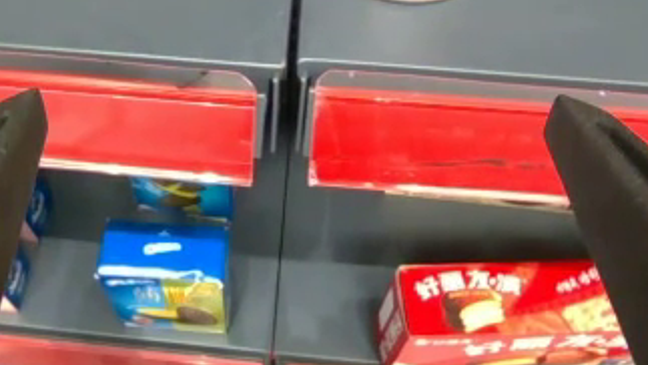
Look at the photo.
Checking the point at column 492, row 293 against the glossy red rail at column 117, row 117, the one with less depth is the glossy red rail at column 117, row 117.
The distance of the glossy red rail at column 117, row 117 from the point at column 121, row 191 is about 409 mm.
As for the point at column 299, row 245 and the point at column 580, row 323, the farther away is the point at column 299, row 245.
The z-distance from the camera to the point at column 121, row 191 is 622 mm.
